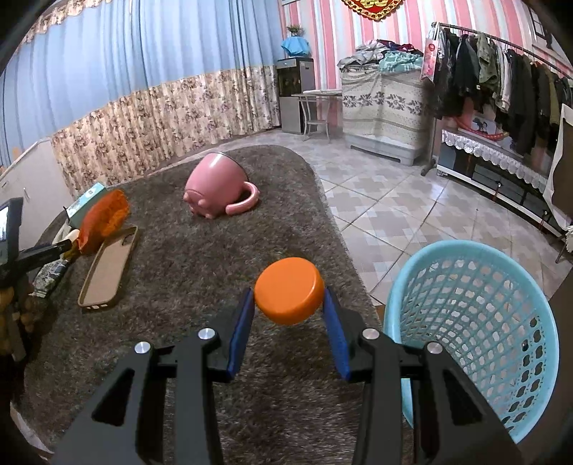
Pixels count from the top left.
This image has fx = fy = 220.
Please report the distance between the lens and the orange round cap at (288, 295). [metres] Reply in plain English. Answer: Relative to the camera, the orange round cap at (288, 295) sits at a depth of 0.112 m.
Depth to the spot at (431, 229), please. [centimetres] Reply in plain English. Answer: The estimated depth of the spot at (431, 229) from the camera is 99.6 cm.
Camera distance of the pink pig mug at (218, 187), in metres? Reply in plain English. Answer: The pink pig mug at (218, 187) is at a depth of 0.267 m.
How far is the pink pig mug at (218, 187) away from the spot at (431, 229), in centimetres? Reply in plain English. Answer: Measured point to point, the pink pig mug at (218, 187) and the spot at (431, 229) are 111.8 cm apart.
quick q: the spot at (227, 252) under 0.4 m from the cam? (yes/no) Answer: yes
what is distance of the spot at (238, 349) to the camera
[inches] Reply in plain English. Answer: In camera coordinates, the spot at (238, 349) has a depth of 2.9 in.
